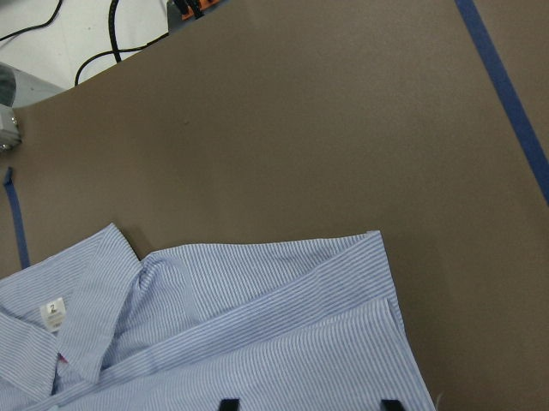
(1) Depth to pixel (443, 283), please. Report lengths in inches. Roughly is fine. Format: JSON
Solution: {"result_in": 10}
(2) Depth reading at pixel (490, 92)? Report lengths in inches. Roughly is fine. Format: JSON
Solution: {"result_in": 10}
(3) how much farther is pixel (75, 27) compared to pixel (517, 31)
Report lengths in inches. Roughly is fine. Format: JSON
Solution: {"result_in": 10}
